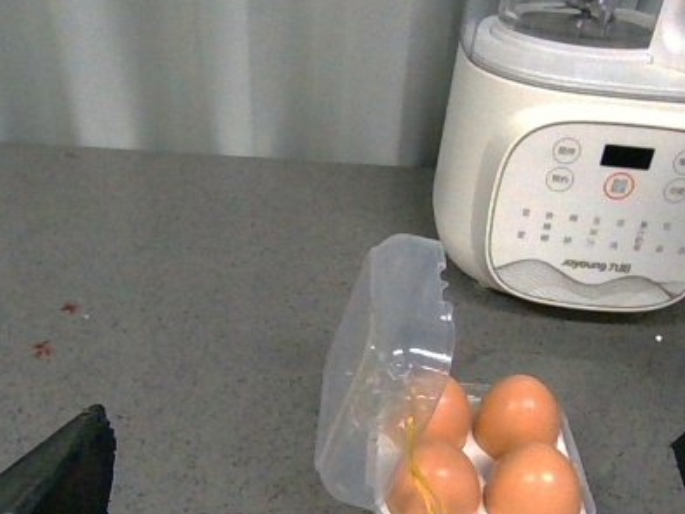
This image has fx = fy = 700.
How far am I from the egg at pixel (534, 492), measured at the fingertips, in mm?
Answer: 226 millimetres
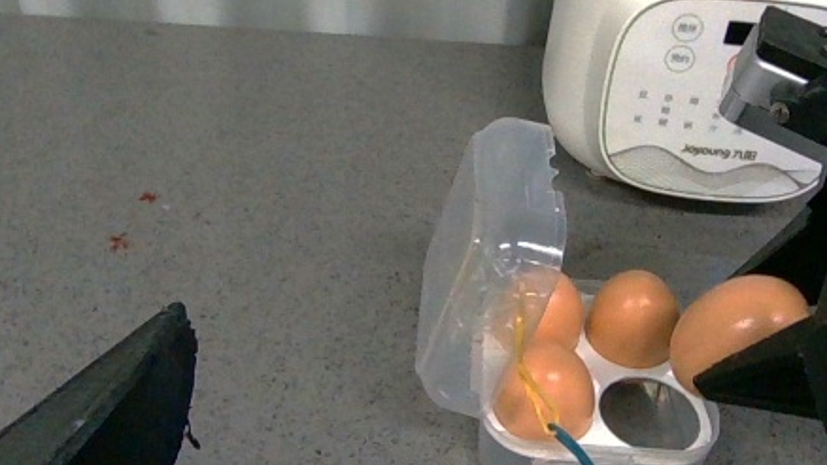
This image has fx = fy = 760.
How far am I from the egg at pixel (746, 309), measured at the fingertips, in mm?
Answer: 202 millimetres
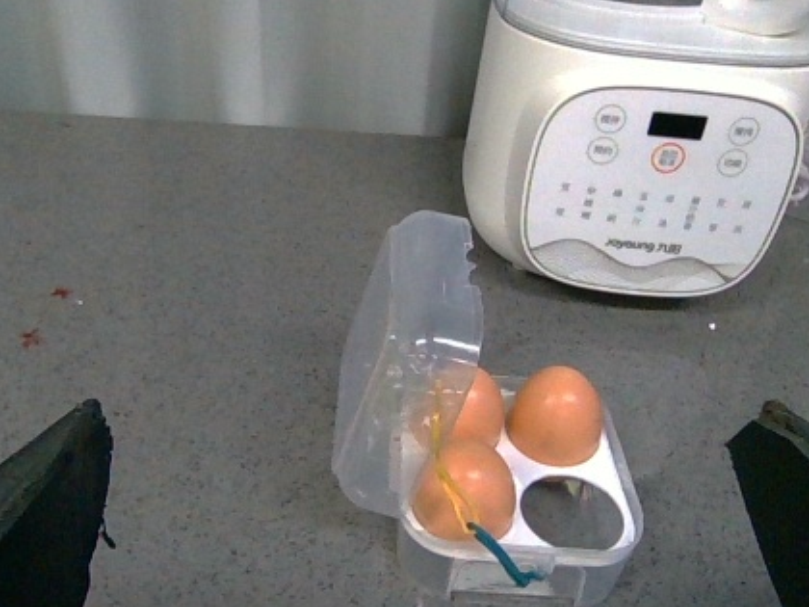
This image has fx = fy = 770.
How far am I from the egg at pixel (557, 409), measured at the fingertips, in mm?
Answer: 257 millimetres
